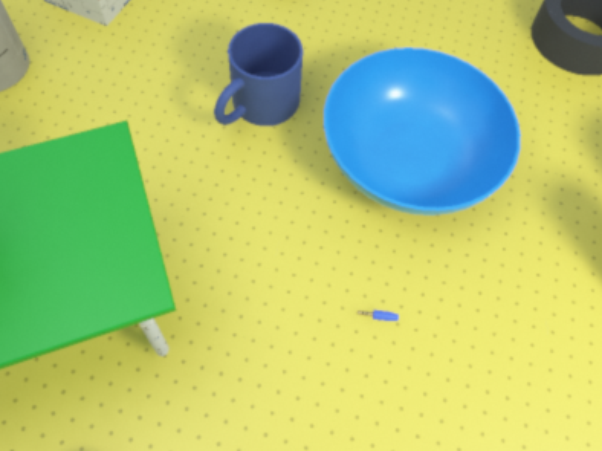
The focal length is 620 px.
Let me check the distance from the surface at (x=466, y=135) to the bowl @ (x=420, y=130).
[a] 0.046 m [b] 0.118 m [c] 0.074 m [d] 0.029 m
a
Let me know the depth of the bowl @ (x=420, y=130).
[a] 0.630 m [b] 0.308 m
a
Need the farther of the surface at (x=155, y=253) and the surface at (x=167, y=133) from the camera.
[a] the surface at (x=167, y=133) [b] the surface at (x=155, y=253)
a
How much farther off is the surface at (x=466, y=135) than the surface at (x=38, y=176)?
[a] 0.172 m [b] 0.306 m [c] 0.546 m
a
